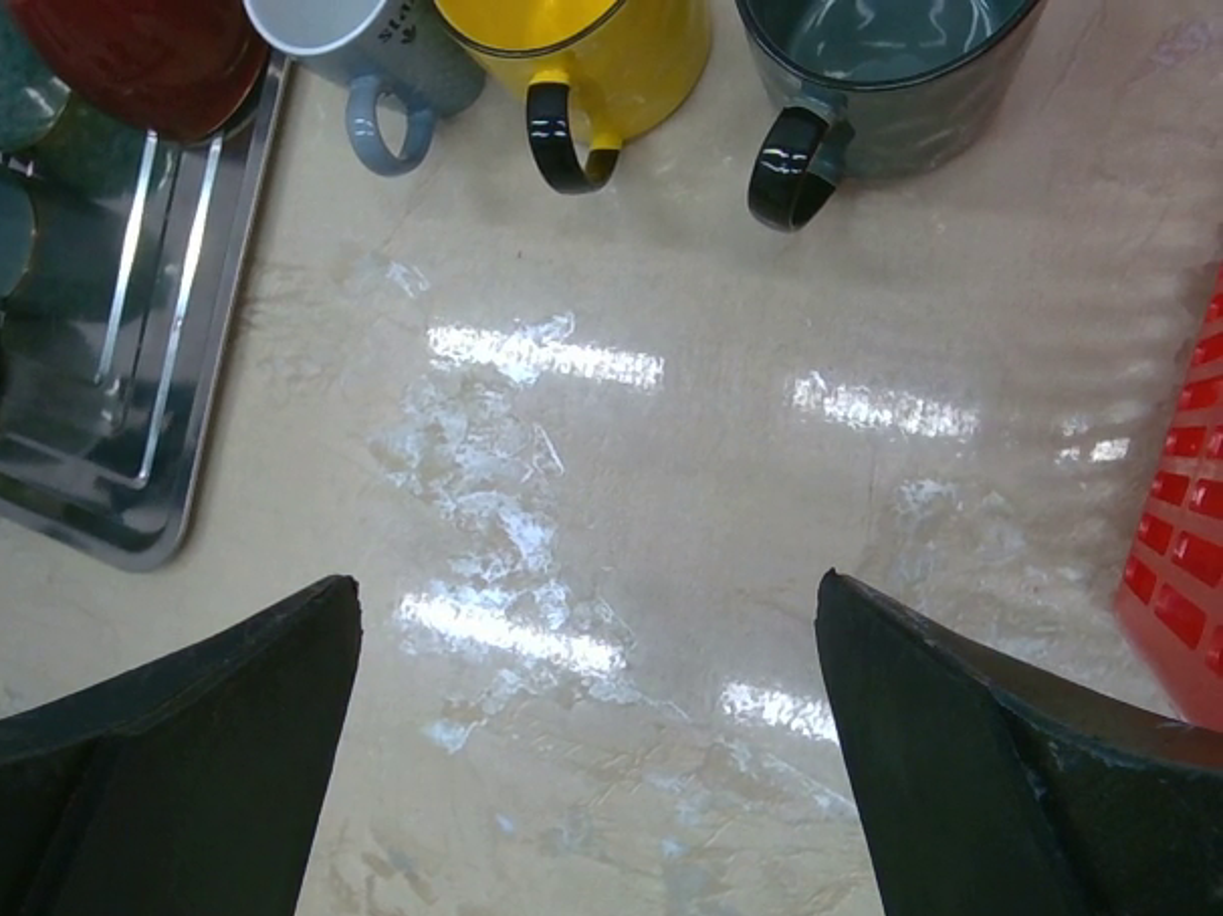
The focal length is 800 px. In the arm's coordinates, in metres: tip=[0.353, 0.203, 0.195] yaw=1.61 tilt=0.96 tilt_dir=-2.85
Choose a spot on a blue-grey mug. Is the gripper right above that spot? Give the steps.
Blue-grey mug: pixel (382, 49)
Spot straight below the gripper: (742, 557)
Gap right in the image ~ -0.114 m
Gap up in the image ~ 0.183 m
Image right, in the arm's axes = (cos(yaw), sin(yaw)) = (cos(1.61), sin(1.61)) = (-0.039, 0.999)
Image up, in the arm's axes = (-sin(yaw), cos(yaw)) = (-0.999, -0.039)
Move = gap right * image right + gap up * image up = -0.114 * (-0.039, 0.999) + 0.183 * (-0.999, -0.039) = (-0.178, -0.121) m
Goal = tip + move = (0.353, 0.203) + (-0.178, -0.121) = (0.175, 0.082) m
Distance to move = sqrt((-0.178)**2 + (-0.121)**2) = 0.215 m
Lined up (within 0.02 m)? 0.215 >= 0.02, so no
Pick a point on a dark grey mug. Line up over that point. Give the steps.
Dark grey mug: pixel (884, 85)
Spot straight below the gripper: (742, 557)
Gap right in the image ~ 0.055 m
Gap up in the image ~ 0.134 m
Image right, in the arm's axes = (cos(yaw), sin(yaw)) = (cos(1.61), sin(1.61)) = (-0.039, 0.999)
Image up, in the arm's axes = (-sin(yaw), cos(yaw)) = (-0.999, -0.039)
Move = gap right * image right + gap up * image up = 0.055 * (-0.039, 0.999) + 0.134 * (-0.999, -0.039) = (-0.136, 0.050) m
Goal = tip + move = (0.353, 0.203) + (-0.136, 0.050) = (0.217, 0.253) m
Distance to move = sqrt((-0.136)**2 + 0.050**2) = 0.145 m
Already lined up (within 0.02 m)? 0.145 >= 0.02, so no
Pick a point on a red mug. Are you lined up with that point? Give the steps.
Red mug: pixel (166, 65)
Spot straight below the gripper: (742, 557)
Gap right in the image ~ -0.252 m
Gap up in the image ~ 0.223 m
Image right, in the arm's axes = (cos(yaw), sin(yaw)) = (cos(1.61), sin(1.61)) = (-0.039, 0.999)
Image up, in the arm's axes = (-sin(yaw), cos(yaw)) = (-0.999, -0.039)
Move = gap right * image right + gap up * image up = -0.252 * (-0.039, 0.999) + 0.223 * (-0.999, -0.039) = (-0.213, -0.260) m
Goal = tip + move = (0.353, 0.203) + (-0.213, -0.260) = (0.140, -0.057) m
Distance to move = sqrt((-0.213)**2 + (-0.260)**2) = 0.336 m
Lined up (within 0.02 m)? 0.336 >= 0.02, so no
